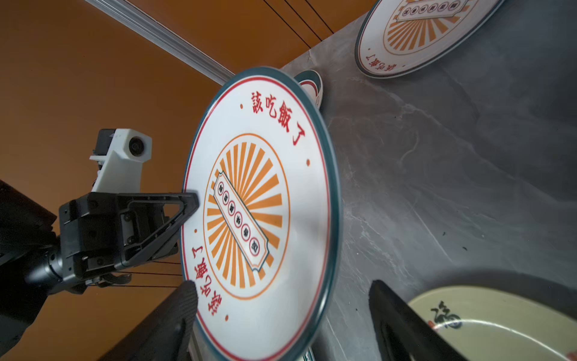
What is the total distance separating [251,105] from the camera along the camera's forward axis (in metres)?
0.14

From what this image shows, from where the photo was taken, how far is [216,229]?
17.1cm

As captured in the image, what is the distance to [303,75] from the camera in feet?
1.43

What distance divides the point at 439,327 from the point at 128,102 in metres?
0.77

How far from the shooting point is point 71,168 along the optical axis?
516mm

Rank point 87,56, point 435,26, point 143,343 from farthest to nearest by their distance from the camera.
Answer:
point 87,56 → point 435,26 → point 143,343

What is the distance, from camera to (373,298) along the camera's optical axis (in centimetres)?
9.1

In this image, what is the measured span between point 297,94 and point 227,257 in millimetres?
119

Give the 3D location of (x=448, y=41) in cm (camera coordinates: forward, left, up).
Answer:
(22.5, -18.6, 13.9)

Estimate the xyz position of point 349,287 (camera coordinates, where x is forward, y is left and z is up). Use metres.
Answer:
(0.240, -0.081, -0.125)

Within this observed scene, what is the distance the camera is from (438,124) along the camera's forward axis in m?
0.22

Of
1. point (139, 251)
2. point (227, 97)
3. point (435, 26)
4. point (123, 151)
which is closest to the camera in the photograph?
point (227, 97)

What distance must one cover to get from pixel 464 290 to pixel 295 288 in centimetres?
15.4

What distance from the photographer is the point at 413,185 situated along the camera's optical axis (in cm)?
22.0

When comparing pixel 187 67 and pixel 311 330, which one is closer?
pixel 311 330

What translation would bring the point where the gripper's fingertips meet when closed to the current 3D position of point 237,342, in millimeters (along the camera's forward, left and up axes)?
(28, 26, -44)

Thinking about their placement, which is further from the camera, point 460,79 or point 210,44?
point 210,44

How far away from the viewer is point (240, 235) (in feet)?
0.47

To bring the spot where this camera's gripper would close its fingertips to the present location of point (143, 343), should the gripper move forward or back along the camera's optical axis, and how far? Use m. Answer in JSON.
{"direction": "back", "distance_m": 0.033}

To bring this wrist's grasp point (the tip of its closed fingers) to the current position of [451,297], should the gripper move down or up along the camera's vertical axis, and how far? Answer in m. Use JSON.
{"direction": "down", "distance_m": 0.043}

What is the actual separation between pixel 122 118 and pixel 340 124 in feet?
1.97

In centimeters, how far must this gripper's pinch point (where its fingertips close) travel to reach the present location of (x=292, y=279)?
0.9

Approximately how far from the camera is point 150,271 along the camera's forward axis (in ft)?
2.11

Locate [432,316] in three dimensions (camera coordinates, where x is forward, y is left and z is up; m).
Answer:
(0.175, -0.131, -0.115)

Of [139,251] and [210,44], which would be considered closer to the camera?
[139,251]

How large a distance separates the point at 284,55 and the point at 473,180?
1.674 feet

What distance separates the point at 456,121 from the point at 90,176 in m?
0.76
